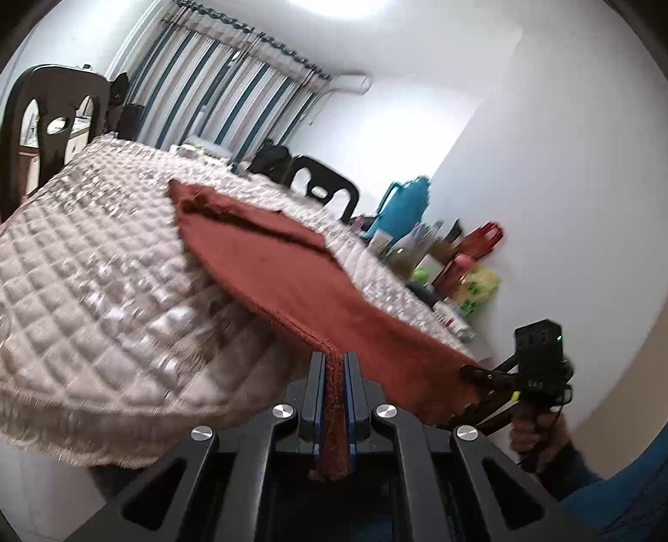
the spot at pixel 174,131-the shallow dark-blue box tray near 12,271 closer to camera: Not found.
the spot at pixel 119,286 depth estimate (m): 0.177
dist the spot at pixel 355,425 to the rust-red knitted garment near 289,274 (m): 0.312
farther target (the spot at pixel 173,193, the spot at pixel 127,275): spot at pixel 173,193
